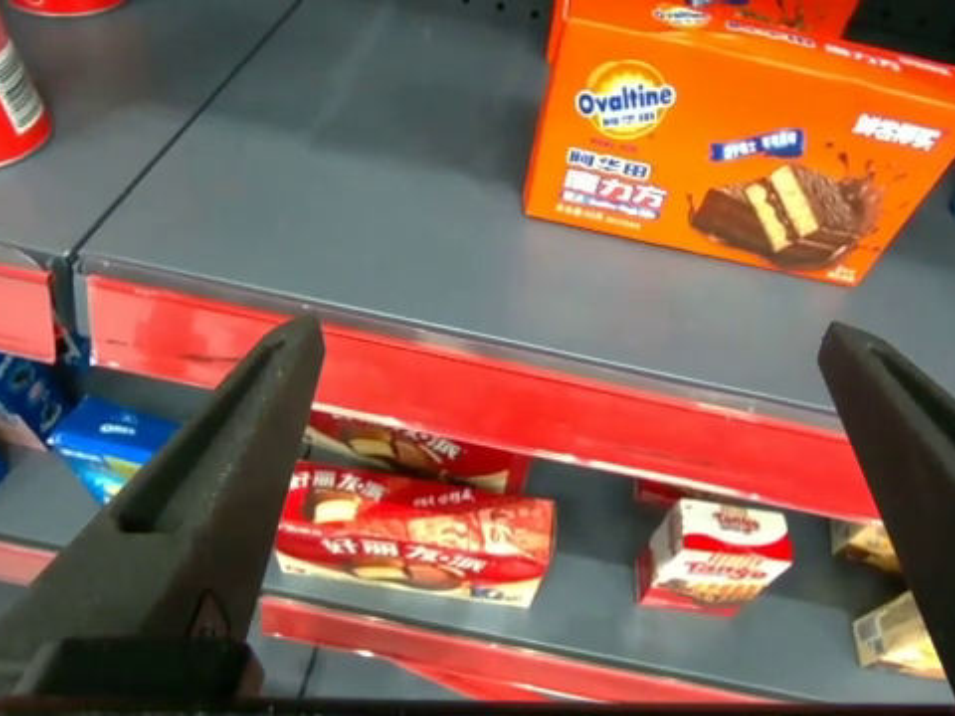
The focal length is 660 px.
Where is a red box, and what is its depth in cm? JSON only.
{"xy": [717, 553], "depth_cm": 54.2}
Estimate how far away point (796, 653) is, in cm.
63.3
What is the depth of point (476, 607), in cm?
60.6
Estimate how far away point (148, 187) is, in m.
0.295
